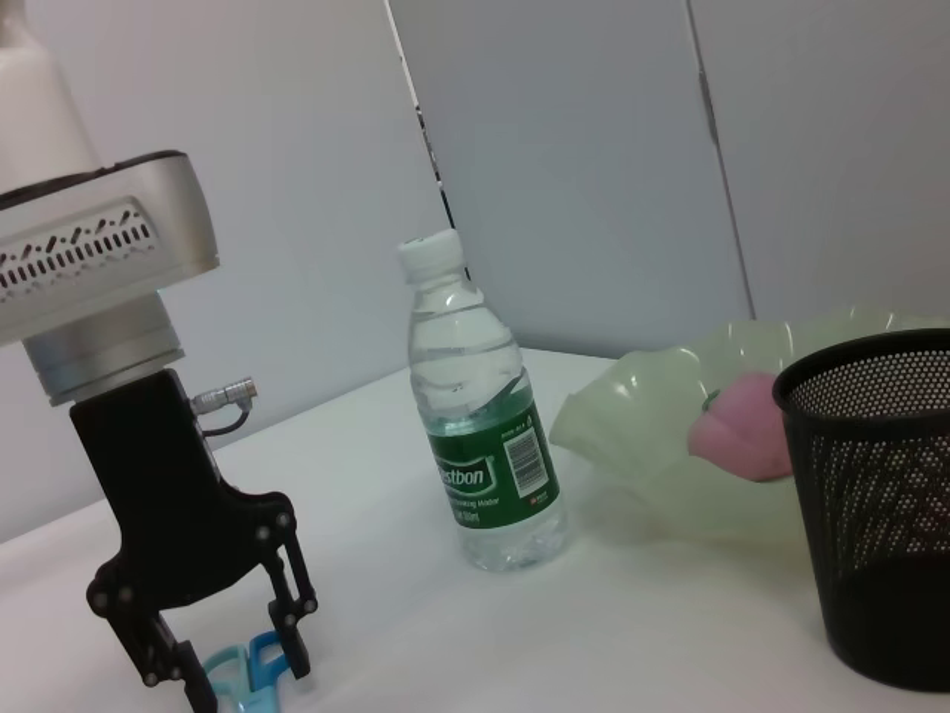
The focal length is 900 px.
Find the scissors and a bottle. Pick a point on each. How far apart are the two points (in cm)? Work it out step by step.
Scissors: pixel (253, 689), depth ≈ 42.8 cm
Bottle: pixel (472, 392), depth ≈ 44.5 cm
Difference in the image plane ≈ 17.4 cm
Depth difference = 44.5 - 42.8 = 1.7 cm
Straight-line distance = sqrt(difference in the image plane^2 + depth difference^2) = sqrt(17.4^2 + 1.7^2) = 17.5 cm
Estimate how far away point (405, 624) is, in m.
0.456
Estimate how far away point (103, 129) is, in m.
0.801
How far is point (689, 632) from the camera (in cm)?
38.4
